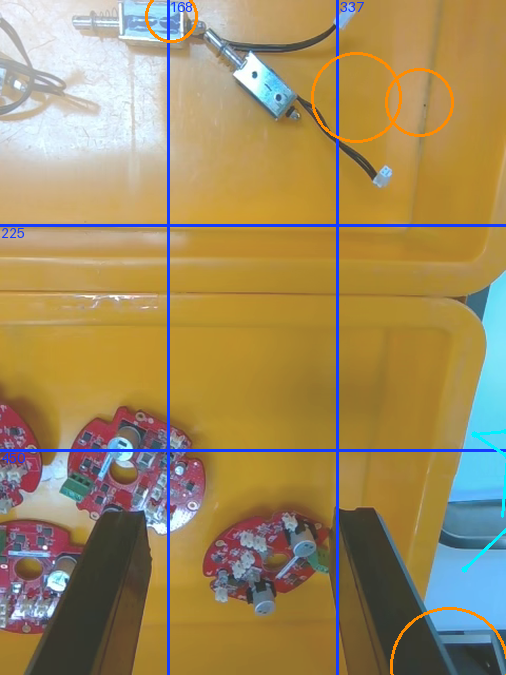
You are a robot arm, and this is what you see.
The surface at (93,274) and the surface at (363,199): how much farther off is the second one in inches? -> 2.3
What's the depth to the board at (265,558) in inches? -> 11.6
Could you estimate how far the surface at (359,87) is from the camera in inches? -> 8.3
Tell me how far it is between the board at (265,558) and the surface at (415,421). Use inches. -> 6.2
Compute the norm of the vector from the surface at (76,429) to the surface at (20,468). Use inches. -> 1.5
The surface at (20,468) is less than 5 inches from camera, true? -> nope
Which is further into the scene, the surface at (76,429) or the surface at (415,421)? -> surface at (76,429)
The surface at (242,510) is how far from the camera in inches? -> 11.5
